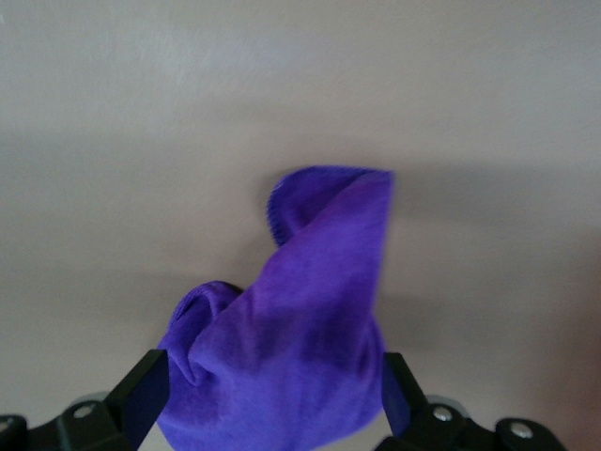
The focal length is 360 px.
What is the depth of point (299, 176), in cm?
19.8
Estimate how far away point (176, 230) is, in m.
0.221
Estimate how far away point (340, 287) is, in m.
0.196
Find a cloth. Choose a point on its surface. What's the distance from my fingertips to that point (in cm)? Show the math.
Where the fingertips would meet: pixel (278, 359), depth ~ 16.4 cm
Cloth: pixel (276, 362), depth ~ 19.6 cm
Ahead = object depth - fingertip depth = 19.6 - 16.4 = 3.2 cm
Right of the fingertips ~ -0.3 cm
Down from the fingertips ~ 1.3 cm
Total distance = sqrt(ahead**2 + right**2 + down**2) = sqrt(3.2**2 + (-0.3)**2 + 1.3**2) = 3.5 cm
